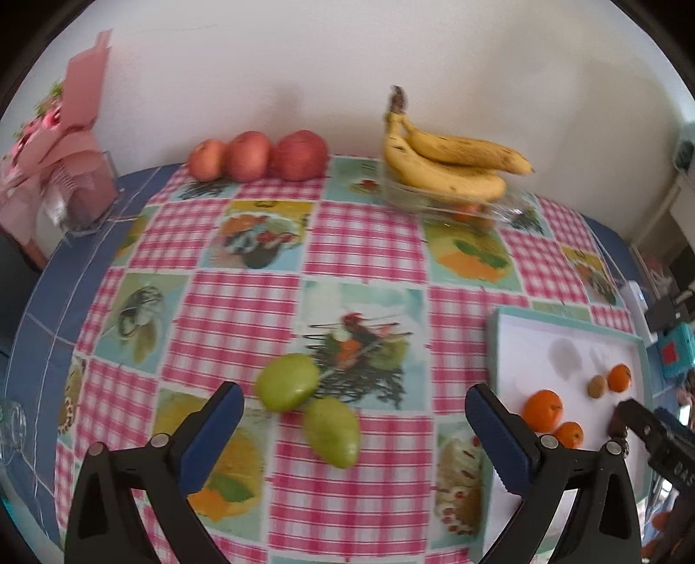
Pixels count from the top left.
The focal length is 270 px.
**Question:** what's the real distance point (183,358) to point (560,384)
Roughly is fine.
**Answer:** ~38 cm.

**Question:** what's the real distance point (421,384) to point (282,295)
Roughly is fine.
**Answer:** ~15 cm.

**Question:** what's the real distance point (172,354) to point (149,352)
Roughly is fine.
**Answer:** ~3 cm.

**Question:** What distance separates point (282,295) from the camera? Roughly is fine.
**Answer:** ~25 cm.

